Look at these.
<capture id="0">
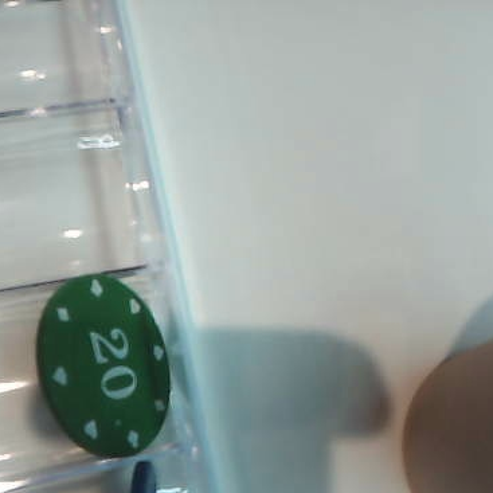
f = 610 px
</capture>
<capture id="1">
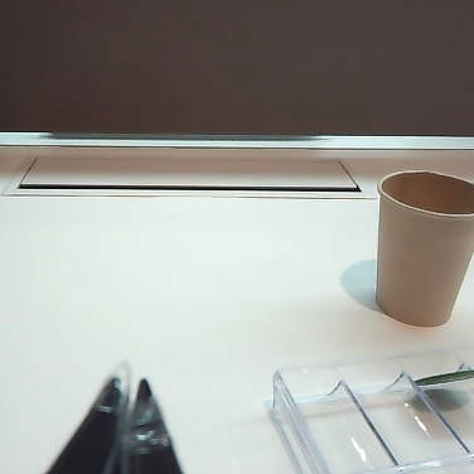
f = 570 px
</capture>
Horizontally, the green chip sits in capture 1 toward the right.
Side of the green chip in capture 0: left.
